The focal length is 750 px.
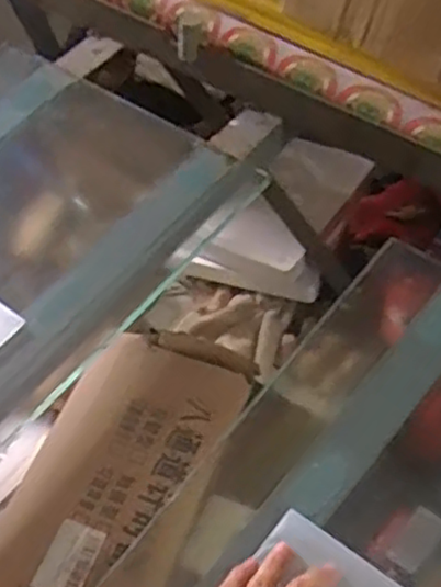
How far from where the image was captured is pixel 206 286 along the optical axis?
125.9cm

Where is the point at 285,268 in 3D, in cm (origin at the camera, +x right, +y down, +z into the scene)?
(9.4, -3.6, 111.6)

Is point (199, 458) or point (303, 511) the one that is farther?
point (199, 458)

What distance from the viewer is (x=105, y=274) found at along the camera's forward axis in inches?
29.12

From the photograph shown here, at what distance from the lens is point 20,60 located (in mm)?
926

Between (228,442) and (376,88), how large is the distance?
1.357 feet

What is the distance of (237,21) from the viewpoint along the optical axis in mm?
892

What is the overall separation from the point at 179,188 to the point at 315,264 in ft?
1.218

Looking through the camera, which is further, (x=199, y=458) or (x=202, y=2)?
(x=202, y=2)

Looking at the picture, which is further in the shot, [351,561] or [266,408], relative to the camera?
[266,408]

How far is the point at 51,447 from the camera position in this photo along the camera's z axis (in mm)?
837

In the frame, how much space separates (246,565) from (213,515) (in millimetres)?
267

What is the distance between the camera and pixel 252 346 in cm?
115.9

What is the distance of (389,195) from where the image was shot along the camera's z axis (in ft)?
3.624

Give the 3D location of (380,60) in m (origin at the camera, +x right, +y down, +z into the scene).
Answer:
(0.167, -0.245, 0.834)

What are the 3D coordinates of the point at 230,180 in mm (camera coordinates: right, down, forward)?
(10, -122, 834)

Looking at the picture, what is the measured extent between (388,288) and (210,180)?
0.378 m

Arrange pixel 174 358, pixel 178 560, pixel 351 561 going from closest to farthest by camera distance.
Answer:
pixel 351 561 < pixel 178 560 < pixel 174 358

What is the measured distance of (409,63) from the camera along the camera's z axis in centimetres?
81.6

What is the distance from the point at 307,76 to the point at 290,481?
460mm

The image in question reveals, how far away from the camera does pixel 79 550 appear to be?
0.753m

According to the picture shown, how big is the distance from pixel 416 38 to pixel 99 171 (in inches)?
14.25

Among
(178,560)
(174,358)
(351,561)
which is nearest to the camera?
(351,561)
